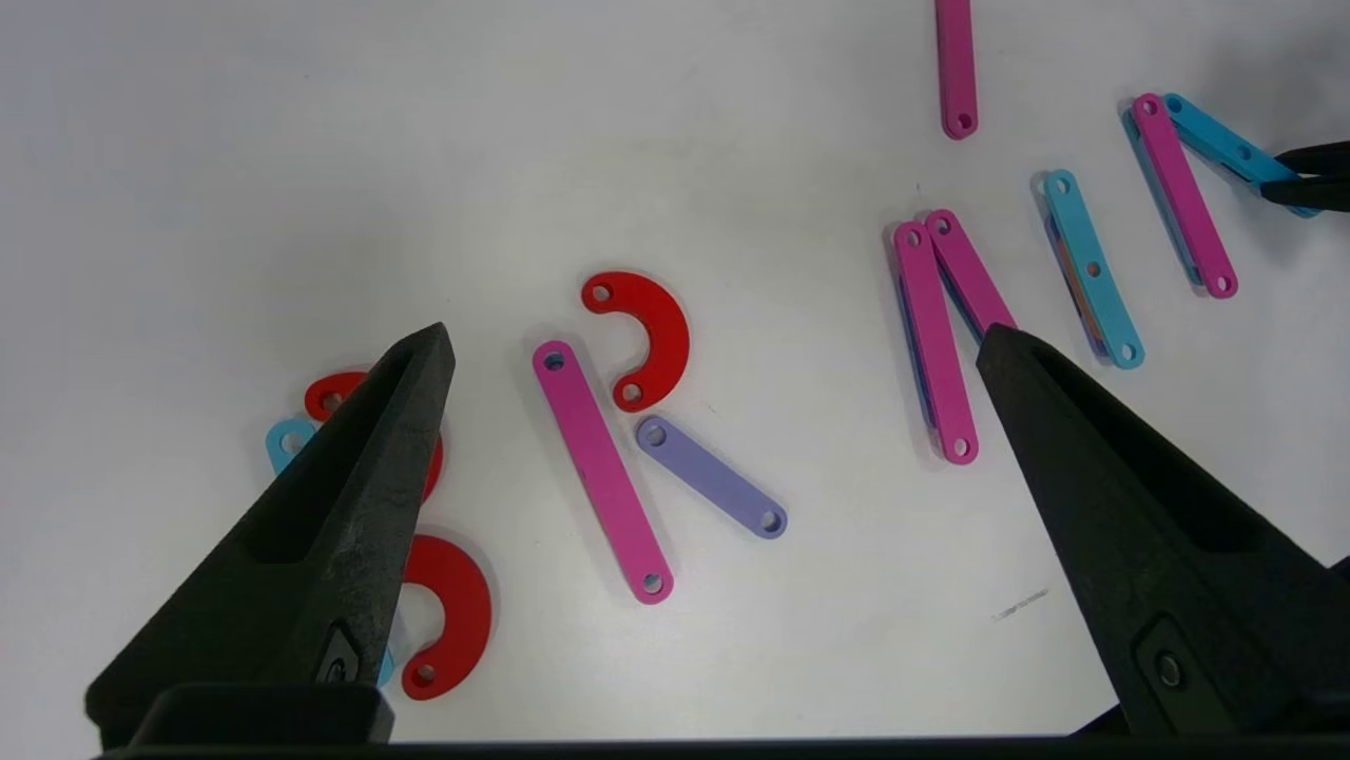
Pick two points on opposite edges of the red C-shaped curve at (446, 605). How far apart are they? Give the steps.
Physical size ≈ 6.5 cm
Opposite edges: (446, 692), (447, 542)
Size in pixels = √((447 − 446)² + (692 − 542)²) = 150 px
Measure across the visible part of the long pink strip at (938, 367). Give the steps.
Physical size ≈ 12.9 cm
Opposite edges: (906, 223), (961, 464)
Size in pixels = √((961 − 906)² + (464 − 223)²) = 247 px
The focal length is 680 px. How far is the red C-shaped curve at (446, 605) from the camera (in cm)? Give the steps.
Distance from the camera = focal length × physical size / size in pixels = 680 × 6.5 / 150 = 29.5 cm
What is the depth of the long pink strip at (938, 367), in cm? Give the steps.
Distance from the camera = focal length × physical size / size in pixels = 680 × 12.9 / 247 = 35.5 cm
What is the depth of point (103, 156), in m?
0.298
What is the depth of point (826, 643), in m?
0.338
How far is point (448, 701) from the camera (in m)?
0.301
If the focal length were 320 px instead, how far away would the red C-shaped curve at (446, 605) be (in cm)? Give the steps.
Distance from the camera = focal length × physical size / size in pixels = 320 × 6.5 / 150 = 13.9 cm
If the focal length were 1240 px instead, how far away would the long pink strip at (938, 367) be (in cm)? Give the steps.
Distance from the camera = focal length × physical size / size in pixels = 1240 × 12.9 / 247 = 64.8 cm
